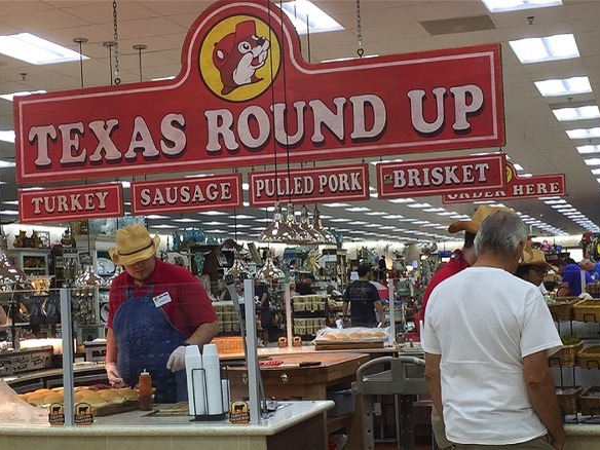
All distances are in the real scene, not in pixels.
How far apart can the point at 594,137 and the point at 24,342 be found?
12309 mm

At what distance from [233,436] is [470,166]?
5.23 meters

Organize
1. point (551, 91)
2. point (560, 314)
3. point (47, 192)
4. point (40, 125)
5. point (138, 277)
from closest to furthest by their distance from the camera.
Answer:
point (560, 314)
point (138, 277)
point (40, 125)
point (47, 192)
point (551, 91)

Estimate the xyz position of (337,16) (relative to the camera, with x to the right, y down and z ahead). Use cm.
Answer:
(36, -203, 903)

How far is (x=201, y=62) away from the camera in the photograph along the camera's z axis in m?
6.34

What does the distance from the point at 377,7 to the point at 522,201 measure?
19870 mm

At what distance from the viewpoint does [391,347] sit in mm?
9759

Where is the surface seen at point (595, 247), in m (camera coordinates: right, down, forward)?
(7.89, 0.59, 25.00)

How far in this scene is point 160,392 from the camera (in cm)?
496

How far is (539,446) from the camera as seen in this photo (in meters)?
3.57

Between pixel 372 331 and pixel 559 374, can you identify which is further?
pixel 372 331

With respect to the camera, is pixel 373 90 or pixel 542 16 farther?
pixel 542 16

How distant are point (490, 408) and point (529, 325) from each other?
1.20 feet

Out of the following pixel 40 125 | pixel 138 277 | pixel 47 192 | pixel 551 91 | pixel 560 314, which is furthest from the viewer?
pixel 551 91

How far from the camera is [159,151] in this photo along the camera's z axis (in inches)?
257

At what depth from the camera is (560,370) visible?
182 inches

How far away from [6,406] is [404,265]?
787 inches

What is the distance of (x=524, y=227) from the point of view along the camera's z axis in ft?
12.1

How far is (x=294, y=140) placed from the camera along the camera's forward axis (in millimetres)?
6233

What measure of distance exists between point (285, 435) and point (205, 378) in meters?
0.47

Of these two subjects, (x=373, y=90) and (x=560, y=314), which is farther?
(x=373, y=90)

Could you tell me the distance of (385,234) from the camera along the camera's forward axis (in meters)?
42.6

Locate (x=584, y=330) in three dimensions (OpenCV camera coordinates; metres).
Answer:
(1.46, 0.54, 4.80)
